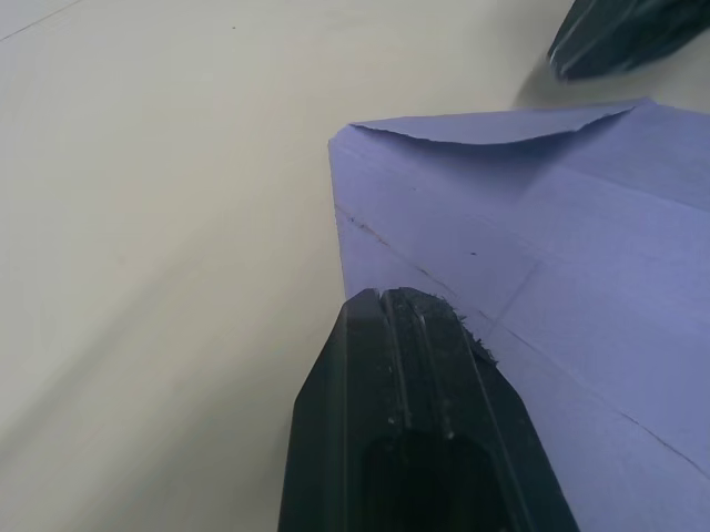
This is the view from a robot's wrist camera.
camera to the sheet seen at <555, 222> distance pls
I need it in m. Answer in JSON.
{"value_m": 0.105}
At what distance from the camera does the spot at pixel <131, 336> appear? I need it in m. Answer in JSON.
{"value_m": 0.099}
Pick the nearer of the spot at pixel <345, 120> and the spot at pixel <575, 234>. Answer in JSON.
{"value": "spot at pixel <575, 234>"}
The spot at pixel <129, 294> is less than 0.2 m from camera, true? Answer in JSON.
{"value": true}
